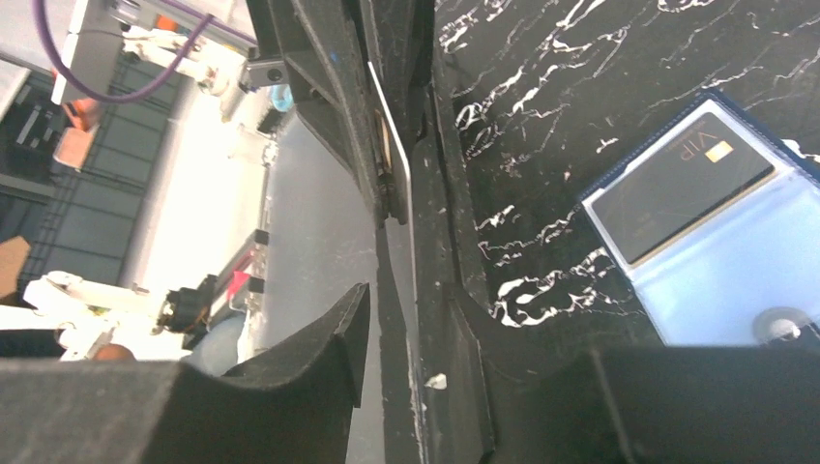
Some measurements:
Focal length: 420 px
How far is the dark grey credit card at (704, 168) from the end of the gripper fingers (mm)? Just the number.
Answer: 199
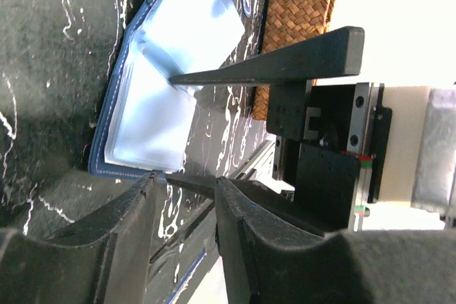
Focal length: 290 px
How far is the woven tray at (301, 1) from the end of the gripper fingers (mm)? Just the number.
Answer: 340
